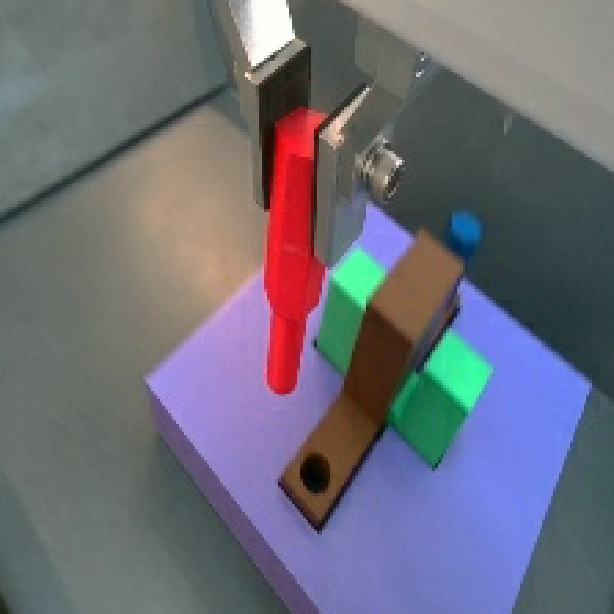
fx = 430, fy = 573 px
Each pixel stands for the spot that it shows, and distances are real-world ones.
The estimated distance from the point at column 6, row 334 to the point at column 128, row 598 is 19.5 centimetres.
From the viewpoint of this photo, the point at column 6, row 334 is 33.9 centimetres away.
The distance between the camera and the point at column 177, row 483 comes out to 30.4 centimetres.
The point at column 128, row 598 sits 26.5 centimetres from the camera.
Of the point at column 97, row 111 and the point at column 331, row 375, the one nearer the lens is the point at column 331, row 375.
